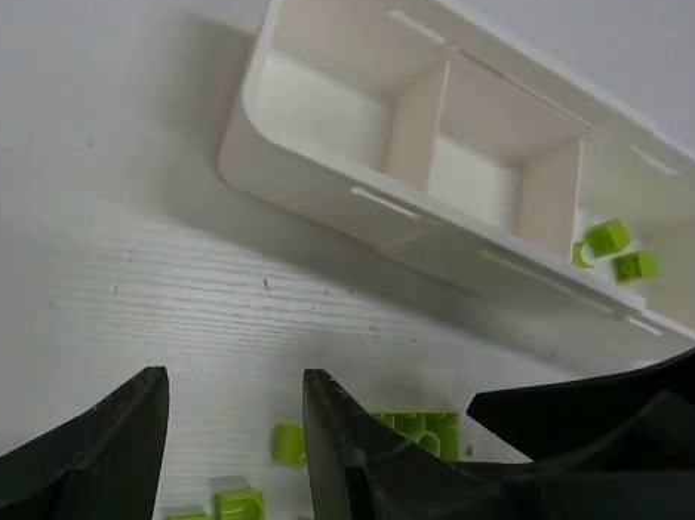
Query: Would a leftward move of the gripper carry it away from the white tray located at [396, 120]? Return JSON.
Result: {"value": true}
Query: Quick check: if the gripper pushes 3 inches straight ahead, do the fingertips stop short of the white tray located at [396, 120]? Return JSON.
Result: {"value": true}
